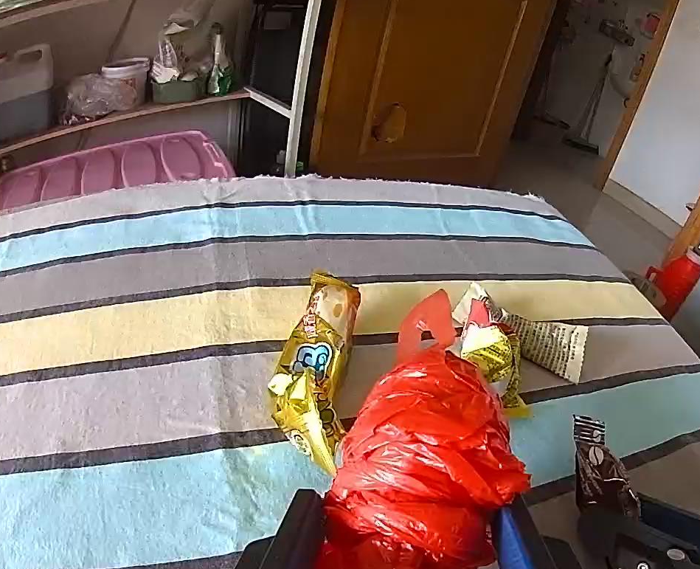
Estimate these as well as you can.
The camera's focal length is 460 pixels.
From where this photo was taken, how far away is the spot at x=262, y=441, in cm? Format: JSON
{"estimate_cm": 17.2}
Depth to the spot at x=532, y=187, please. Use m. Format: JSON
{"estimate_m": 2.035}
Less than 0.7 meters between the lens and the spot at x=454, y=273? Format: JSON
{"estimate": true}
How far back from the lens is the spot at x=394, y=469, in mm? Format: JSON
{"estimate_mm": 96}
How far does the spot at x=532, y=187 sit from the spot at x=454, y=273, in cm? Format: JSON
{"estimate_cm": 197.0}
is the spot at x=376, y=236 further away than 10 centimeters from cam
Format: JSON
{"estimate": true}
